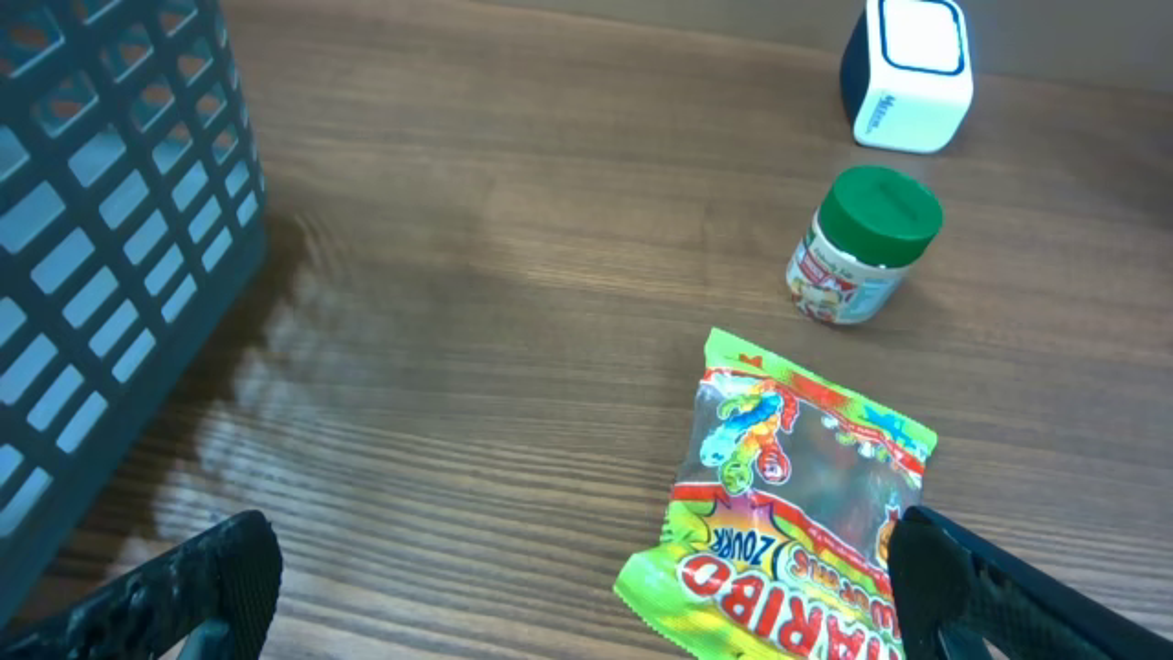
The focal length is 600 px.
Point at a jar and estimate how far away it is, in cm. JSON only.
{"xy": [877, 220], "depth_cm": 33.9}
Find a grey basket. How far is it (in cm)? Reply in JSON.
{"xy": [132, 182], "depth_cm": 25.5}
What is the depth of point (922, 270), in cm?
43.8
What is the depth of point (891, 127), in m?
0.510
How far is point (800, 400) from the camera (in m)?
0.319
